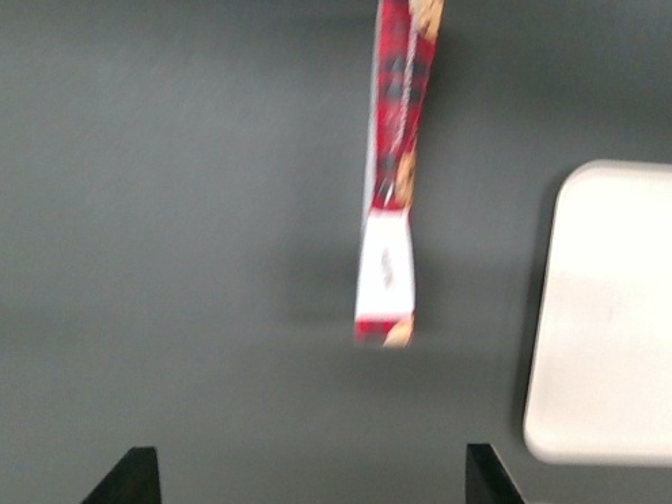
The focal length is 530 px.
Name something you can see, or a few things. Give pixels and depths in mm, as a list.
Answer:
- tray (657, 311): 453 mm
- red cookie box (393, 162): 354 mm

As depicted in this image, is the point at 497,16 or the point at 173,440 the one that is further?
the point at 173,440

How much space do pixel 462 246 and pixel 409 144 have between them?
0.404 feet

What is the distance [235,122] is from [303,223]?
0.310 feet

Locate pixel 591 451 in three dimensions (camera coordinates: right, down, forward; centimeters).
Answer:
(23.7, 18.5, 47.3)

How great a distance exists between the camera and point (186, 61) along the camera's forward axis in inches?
16.19

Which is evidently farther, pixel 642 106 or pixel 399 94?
pixel 642 106

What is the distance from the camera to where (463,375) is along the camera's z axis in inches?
18.00

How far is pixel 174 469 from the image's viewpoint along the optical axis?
1.503ft

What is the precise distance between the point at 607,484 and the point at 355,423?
250 mm

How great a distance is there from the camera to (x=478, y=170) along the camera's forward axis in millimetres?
432

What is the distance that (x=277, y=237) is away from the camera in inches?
17.06

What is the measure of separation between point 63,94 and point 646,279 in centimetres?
50.0

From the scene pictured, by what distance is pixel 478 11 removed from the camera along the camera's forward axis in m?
0.415

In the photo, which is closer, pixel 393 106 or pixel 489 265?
pixel 393 106

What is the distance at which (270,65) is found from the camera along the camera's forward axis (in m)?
0.415

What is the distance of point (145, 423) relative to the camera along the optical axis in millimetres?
451

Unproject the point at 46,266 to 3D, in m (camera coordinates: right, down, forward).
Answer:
(-0.233, 0.012, 0.427)
